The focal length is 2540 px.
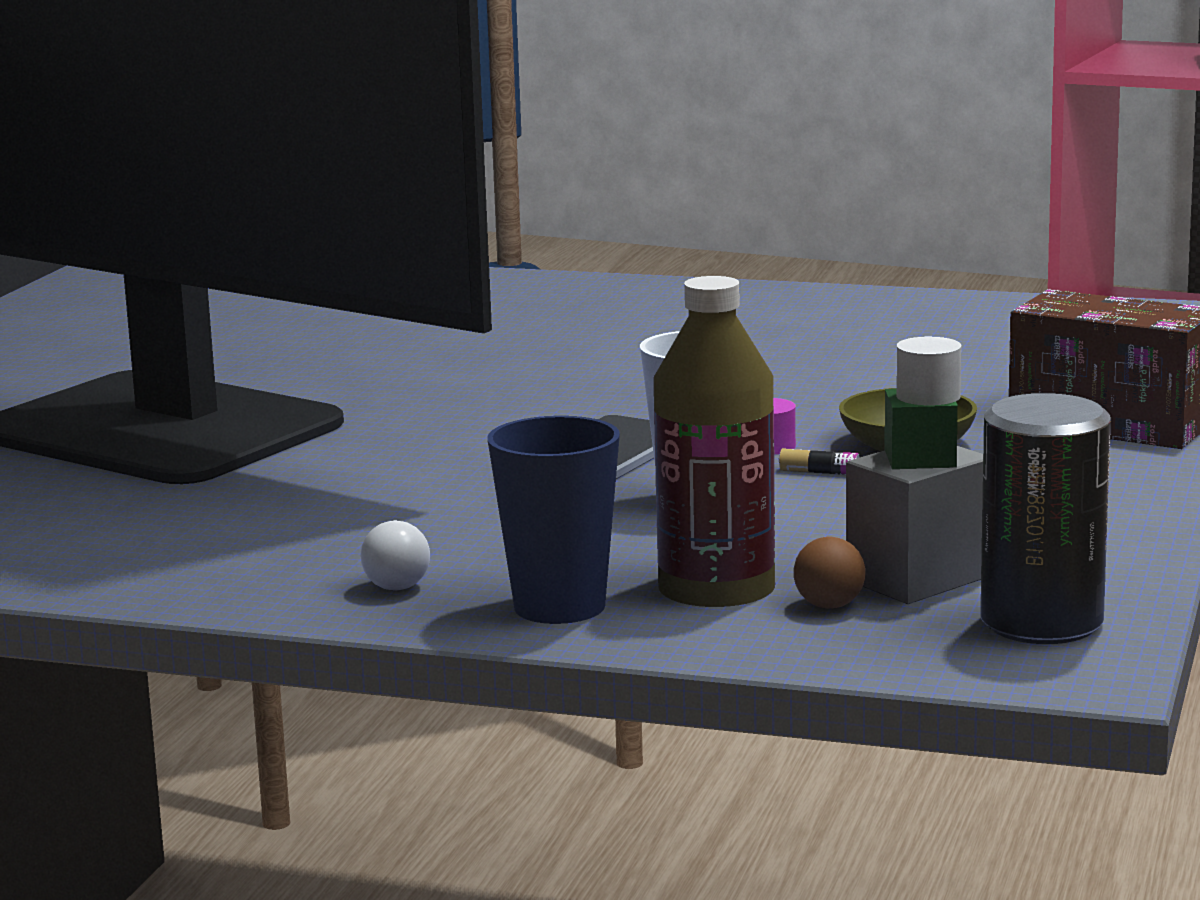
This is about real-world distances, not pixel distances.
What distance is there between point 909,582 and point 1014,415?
0.416ft

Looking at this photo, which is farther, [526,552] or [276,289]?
[276,289]

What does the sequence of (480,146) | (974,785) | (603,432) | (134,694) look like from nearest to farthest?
(603,432), (480,146), (134,694), (974,785)

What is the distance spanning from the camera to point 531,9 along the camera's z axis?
4.907 metres

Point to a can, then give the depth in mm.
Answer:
(1044,517), 1325 mm

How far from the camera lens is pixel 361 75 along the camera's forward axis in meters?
1.565

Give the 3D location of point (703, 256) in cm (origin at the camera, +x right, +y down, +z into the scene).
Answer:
(19.7, -36.9, 483.9)

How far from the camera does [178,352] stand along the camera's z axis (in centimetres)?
174.1

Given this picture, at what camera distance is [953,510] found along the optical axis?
4.642ft

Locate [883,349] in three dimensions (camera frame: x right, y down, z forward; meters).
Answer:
(0.213, -0.075, 1.906)

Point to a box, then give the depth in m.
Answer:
[1113, 361], 1.665 m

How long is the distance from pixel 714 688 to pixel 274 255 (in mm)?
494

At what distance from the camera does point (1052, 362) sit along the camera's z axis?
1688mm

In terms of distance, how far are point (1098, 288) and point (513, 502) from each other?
192.9cm

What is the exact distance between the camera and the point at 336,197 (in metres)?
1.604

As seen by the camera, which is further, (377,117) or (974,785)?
(974,785)

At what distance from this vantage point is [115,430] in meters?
1.733

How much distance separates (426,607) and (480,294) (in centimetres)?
22.6

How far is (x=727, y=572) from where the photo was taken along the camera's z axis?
141.0 cm
